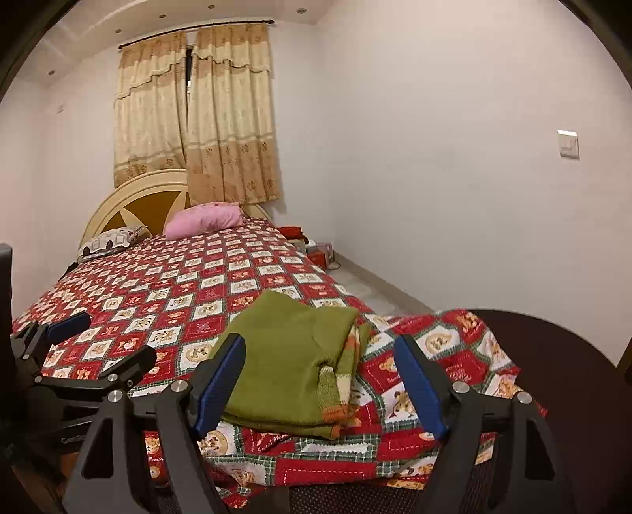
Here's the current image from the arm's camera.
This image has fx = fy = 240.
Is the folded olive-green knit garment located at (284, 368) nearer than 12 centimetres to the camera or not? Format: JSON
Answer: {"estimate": false}
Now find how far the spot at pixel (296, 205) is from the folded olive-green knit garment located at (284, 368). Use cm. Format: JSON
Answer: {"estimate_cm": 204.0}
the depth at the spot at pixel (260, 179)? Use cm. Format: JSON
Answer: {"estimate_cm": 189.1}
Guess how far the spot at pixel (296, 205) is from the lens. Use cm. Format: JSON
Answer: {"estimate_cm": 216.0}
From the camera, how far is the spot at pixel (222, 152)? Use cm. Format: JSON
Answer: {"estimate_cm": 170.5}
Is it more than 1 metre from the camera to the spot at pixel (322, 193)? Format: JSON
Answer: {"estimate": true}
